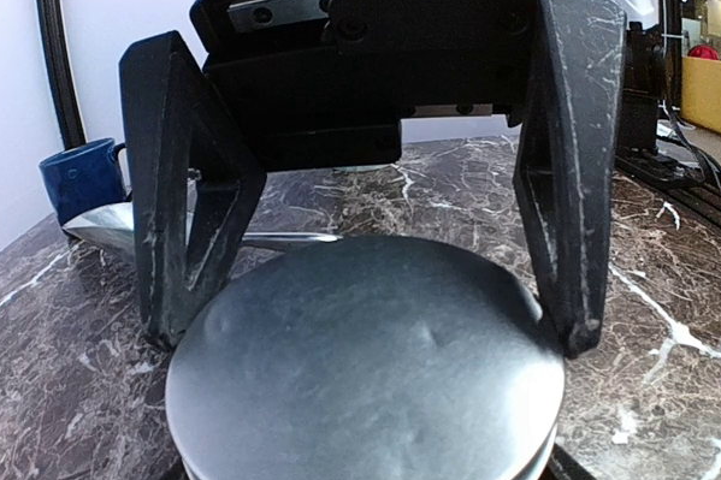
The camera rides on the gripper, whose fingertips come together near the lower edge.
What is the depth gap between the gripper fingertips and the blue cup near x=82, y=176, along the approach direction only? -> about 0.275 m
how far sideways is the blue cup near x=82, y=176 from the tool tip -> 0.284 m to the left
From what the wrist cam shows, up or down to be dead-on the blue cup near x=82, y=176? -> up
